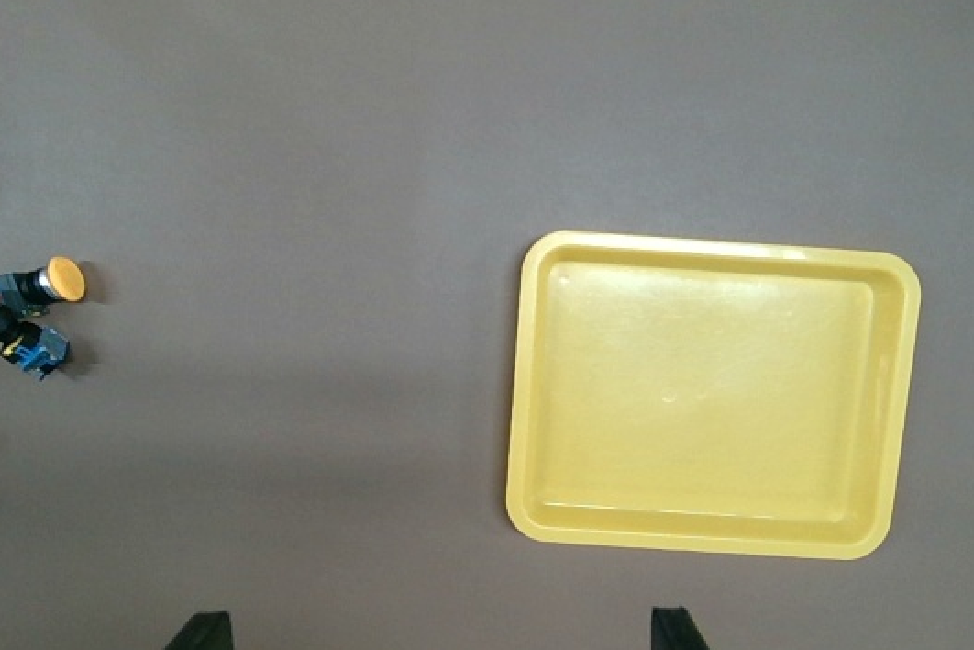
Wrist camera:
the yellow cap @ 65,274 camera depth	59 cm.
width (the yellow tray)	33 cm.
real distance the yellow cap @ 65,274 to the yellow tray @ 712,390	56 cm.
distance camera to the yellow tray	62 cm.
